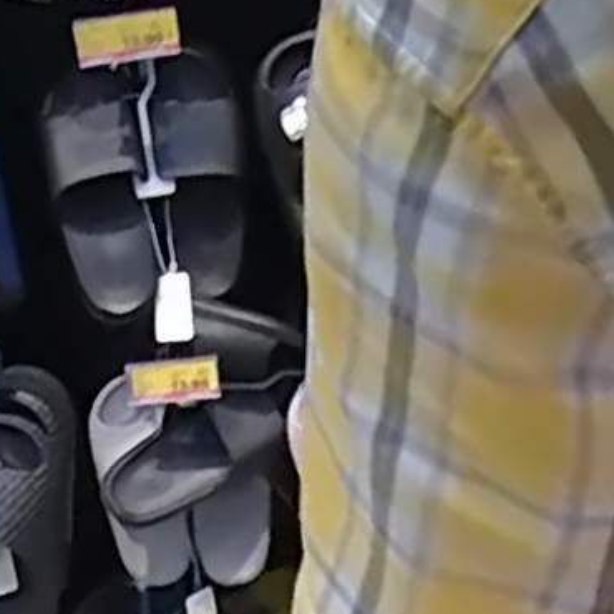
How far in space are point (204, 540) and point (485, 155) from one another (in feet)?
3.541

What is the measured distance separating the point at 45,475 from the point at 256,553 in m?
0.275

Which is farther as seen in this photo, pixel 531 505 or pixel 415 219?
pixel 531 505

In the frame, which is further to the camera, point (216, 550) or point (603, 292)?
point (216, 550)

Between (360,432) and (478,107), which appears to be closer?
(478,107)

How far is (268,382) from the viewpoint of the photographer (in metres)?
1.193

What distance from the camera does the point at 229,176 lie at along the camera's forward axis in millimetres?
1124

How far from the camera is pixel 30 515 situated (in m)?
1.180

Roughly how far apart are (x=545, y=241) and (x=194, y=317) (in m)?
0.936

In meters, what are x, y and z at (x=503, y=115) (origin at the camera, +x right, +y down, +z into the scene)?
(0.040, -0.039, 0.217)

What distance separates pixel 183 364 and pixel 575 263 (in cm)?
92.1

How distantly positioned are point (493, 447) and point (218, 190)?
2.922 feet

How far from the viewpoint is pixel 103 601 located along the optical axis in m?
1.472

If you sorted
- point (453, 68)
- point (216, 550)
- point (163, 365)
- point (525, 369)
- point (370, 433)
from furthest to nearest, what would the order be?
point (216, 550), point (163, 365), point (370, 433), point (525, 369), point (453, 68)

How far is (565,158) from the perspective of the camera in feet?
0.712

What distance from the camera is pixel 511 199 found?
0.225 metres

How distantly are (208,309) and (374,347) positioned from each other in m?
0.893

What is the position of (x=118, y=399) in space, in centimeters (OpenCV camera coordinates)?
(-22.6, 11.1, 126.1)

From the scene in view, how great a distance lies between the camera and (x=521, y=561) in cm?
28.0

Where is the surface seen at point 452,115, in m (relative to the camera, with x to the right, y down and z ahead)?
(0.030, -0.040, 0.222)

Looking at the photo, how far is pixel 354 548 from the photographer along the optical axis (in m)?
0.317

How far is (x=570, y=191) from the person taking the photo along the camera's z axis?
0.220 m

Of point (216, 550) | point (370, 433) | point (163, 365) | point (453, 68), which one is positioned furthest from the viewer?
point (216, 550)
